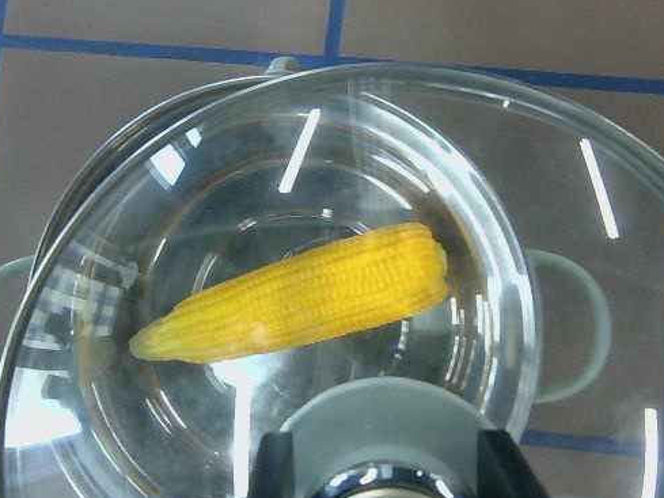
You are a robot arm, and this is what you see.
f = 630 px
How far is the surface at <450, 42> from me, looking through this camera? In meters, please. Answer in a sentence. It's 0.422 meters away.
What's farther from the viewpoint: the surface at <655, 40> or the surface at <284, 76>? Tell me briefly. Probably the surface at <655, 40>.
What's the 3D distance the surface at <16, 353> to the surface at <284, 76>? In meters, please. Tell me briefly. Approximately 0.126 meters.
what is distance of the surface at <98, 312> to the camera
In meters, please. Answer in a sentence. It's about 0.238 meters away.
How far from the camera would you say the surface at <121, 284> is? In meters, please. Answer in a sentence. It's roughly 0.246 meters from the lens.
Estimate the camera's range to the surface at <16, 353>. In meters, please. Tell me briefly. Somewhere near 0.204 meters.
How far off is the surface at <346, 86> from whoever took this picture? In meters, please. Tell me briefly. 0.213 meters from the camera.
